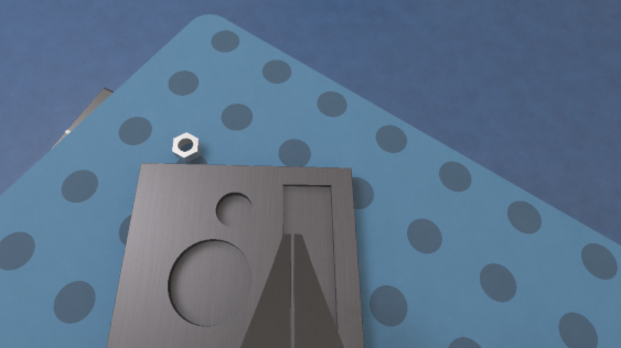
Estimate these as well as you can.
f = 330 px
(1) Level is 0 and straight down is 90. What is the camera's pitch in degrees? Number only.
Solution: 67
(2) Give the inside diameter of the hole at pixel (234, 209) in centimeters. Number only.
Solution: 2
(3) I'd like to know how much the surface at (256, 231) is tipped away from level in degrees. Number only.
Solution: 0
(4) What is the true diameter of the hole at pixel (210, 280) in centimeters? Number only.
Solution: 5
